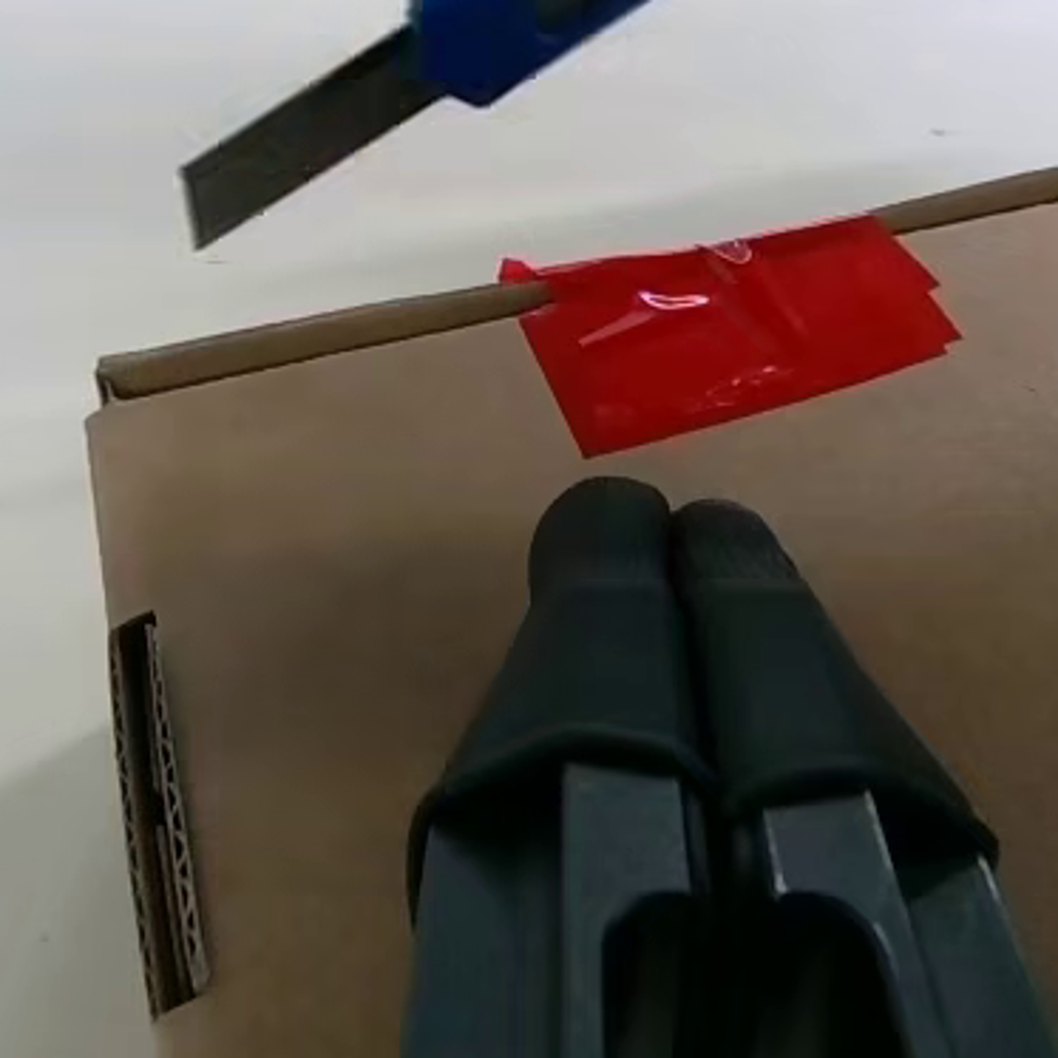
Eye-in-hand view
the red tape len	52 mm
